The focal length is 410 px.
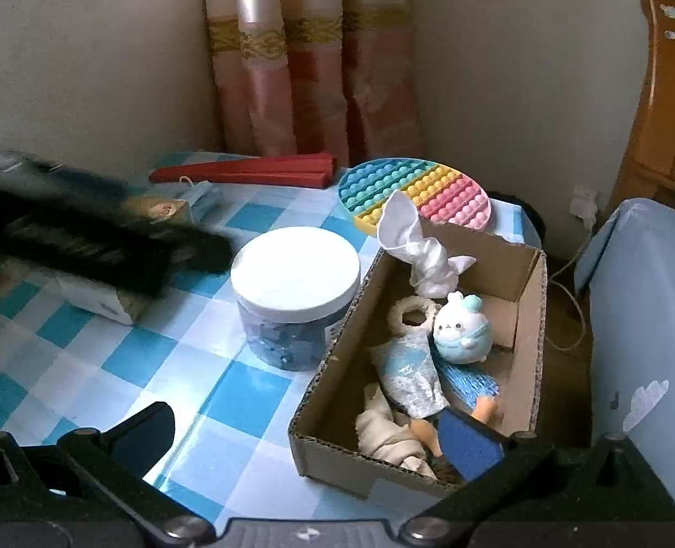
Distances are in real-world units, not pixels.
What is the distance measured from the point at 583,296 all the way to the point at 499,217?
732mm

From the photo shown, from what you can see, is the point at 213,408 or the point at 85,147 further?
the point at 85,147

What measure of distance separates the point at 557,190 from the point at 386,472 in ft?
3.74

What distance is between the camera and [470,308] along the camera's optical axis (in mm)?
285

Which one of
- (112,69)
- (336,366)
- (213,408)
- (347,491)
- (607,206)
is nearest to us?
(347,491)

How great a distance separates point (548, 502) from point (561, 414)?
97.3 centimetres

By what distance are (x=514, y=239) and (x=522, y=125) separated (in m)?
0.73

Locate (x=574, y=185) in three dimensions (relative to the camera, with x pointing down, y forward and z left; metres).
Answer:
(-0.272, 1.040, -0.694)

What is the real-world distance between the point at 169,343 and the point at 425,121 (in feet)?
3.30

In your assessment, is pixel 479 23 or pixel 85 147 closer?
pixel 85 147

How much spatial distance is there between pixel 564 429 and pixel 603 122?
80.1cm

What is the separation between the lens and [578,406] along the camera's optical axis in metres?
0.84

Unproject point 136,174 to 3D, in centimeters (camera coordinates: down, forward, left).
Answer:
(-16.0, 56.9, 30.7)

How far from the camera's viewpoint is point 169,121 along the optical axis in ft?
2.00

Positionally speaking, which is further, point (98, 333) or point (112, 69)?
point (112, 69)

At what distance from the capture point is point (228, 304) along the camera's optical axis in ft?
1.19

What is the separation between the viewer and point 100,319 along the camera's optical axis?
34.7cm

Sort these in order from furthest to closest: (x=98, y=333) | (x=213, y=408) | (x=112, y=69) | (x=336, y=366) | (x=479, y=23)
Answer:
(x=479, y=23) → (x=112, y=69) → (x=98, y=333) → (x=213, y=408) → (x=336, y=366)

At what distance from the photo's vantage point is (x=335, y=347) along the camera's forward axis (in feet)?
0.81

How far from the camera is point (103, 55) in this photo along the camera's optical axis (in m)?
0.43

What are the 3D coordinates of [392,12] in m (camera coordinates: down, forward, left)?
(-0.608, 0.806, -0.134)

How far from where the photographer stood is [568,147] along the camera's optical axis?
983 mm

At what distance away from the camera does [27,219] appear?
0.09 m
